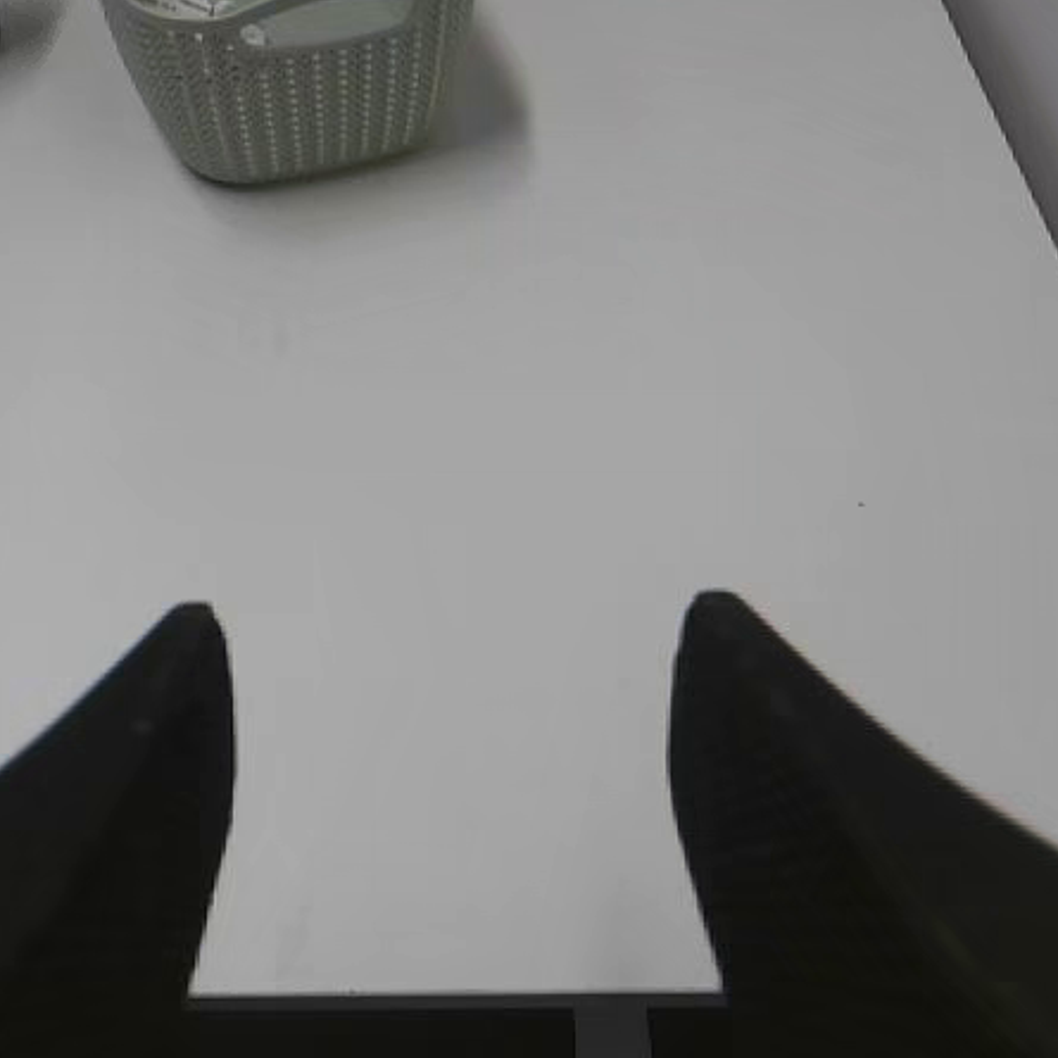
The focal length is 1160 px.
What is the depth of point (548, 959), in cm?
31.4
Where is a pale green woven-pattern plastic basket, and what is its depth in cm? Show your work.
Position in the image: (288, 24)
Endpoints: (120, 52), (455, 52)
Span in pixels = 455 - 120 = 335 px
Actual span ≈ 13.3 cm
Depth = focal length × actual span / span in pixels = 1160 × 13.3 / 335 = 46.1 cm
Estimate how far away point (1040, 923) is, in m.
0.067
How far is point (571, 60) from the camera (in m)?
0.556
